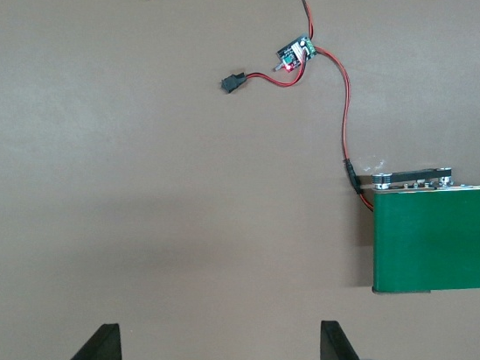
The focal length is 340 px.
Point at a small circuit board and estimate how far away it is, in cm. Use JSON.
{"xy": [290, 55], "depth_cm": 50.8}
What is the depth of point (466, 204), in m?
0.470
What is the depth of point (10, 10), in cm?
52.9
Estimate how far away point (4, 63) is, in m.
0.544
